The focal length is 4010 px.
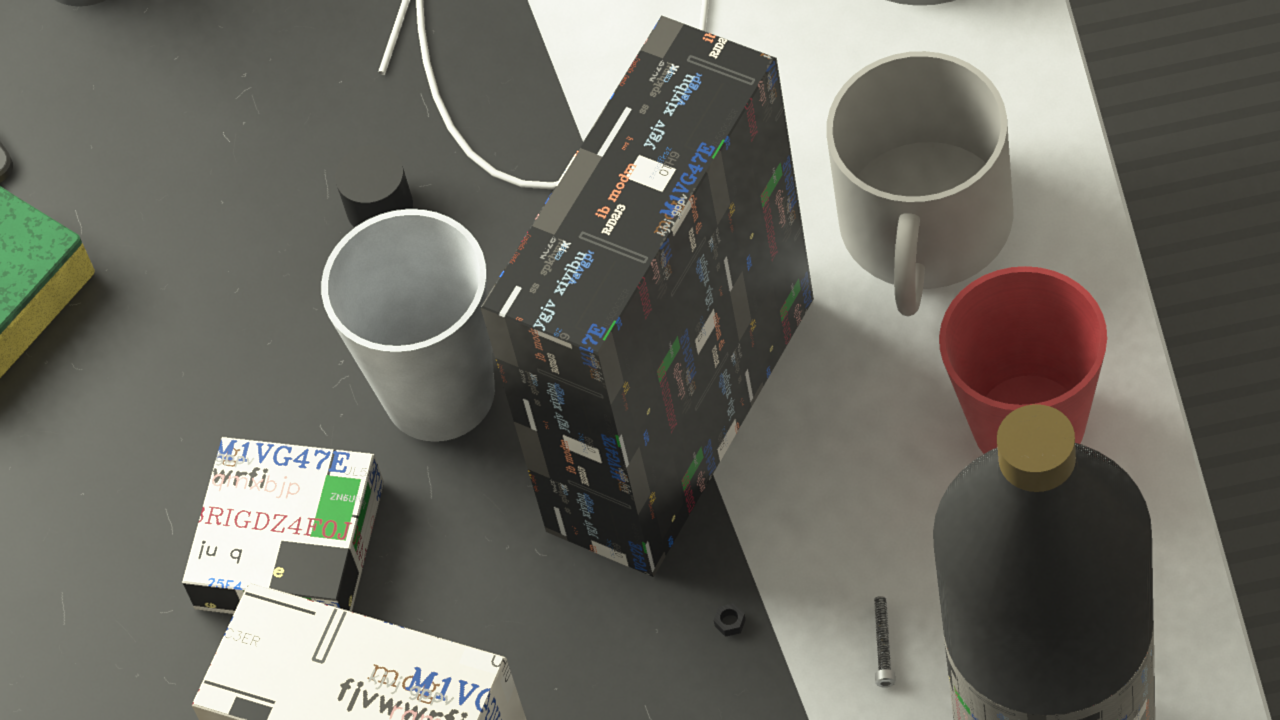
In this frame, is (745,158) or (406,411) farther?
(406,411)

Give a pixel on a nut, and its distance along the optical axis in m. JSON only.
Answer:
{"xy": [727, 612], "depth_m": 1.871}

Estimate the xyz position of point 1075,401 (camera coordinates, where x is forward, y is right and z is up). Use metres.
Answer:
(1.830, 0.199, -0.019)

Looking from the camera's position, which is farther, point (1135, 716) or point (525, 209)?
point (525, 209)

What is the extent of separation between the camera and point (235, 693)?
5.903ft

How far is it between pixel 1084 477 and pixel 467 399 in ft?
1.404

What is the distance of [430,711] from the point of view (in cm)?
178.3

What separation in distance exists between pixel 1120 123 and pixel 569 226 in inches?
45.22

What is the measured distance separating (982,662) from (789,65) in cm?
48.0

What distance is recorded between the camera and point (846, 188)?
190.8 cm

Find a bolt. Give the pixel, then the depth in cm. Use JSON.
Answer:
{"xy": [883, 645], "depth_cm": 184.9}

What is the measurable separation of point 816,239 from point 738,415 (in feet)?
0.366

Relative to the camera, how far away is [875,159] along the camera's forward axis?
1.989 metres

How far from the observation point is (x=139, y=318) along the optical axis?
1997mm

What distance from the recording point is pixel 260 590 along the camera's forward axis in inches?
71.84

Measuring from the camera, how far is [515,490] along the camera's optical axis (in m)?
1.922

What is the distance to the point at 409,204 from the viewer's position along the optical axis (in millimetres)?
2004

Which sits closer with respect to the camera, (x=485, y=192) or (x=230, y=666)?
(x=230, y=666)

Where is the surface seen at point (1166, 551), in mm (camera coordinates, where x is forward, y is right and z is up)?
(1864, 245, -89)
